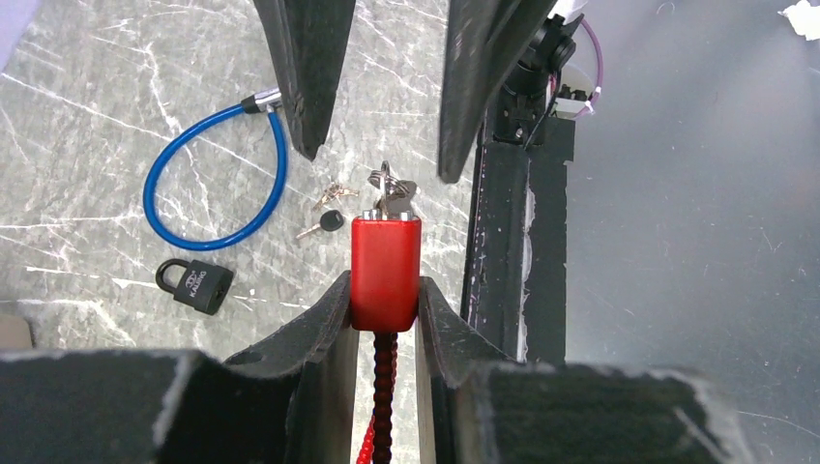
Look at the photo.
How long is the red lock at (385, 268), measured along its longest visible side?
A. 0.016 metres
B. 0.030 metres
B

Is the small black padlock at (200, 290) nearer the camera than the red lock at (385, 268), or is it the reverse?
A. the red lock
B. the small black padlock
A

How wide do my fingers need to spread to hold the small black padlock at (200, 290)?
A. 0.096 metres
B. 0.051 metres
B

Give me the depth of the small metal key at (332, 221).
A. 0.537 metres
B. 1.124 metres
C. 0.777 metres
A

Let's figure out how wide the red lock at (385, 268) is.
0.018 metres

